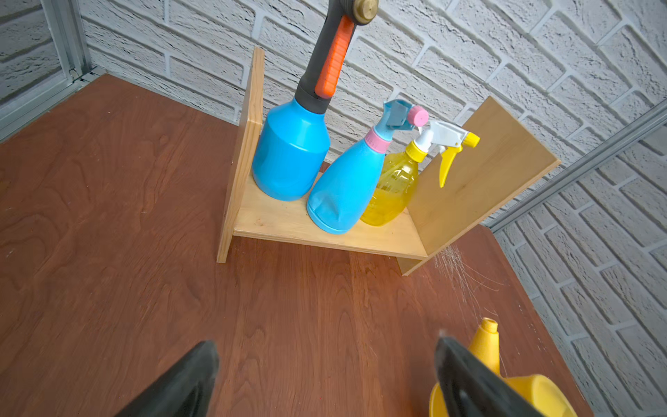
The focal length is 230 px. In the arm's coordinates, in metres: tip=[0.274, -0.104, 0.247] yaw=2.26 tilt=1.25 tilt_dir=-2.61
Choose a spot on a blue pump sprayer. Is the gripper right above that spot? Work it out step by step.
Blue pump sprayer: pixel (341, 193)
Spot straight below the gripper: (232, 408)
Gap right in the picture ≈ 0.063 m
Gap up in the picture ≈ 0.205 m
Picture right, in the arm's axes = (cos(yaw), sin(yaw)) = (cos(2.26), sin(2.26)) = (-0.636, 0.772)
Picture up, in the arm's axes = (-sin(yaw), cos(yaw)) = (-0.772, -0.636)
Move = gap right * picture right + gap up * picture up = 0.063 * (-0.636, 0.772) + 0.205 * (-0.772, -0.636) = (-0.198, -0.082) m
Goal = tip + move = (0.274, -0.104) + (-0.198, -0.082) = (0.076, -0.186) m
Length of the move = sqrt((-0.198)^2 + (-0.082)^2) = 0.214 m
Lined up (within 0.02 m)? 0.214 >= 0.02, so no
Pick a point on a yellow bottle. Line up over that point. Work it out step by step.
Yellow bottle: pixel (399, 177)
Spot straight below the gripper: (232, 408)
Gap right in the picture ≈ 0.150 m
Gap up in the picture ≈ 0.252 m
Picture right, in the arm's axes = (cos(yaw), sin(yaw)) = (cos(2.26), sin(2.26)) = (-0.636, 0.772)
Picture up, in the arm's axes = (-sin(yaw), cos(yaw)) = (-0.772, -0.636)
Move = gap right * picture right + gap up * picture up = 0.150 * (-0.636, 0.772) + 0.252 * (-0.772, -0.636) = (-0.290, -0.044) m
Goal = tip + move = (0.274, -0.104) + (-0.290, -0.044) = (-0.016, -0.148) m
Length of the move = sqrt((-0.290)^2 + (-0.044)^2) = 0.293 m
Lined up already (within 0.02 m)? 0.293 >= 0.02, so no
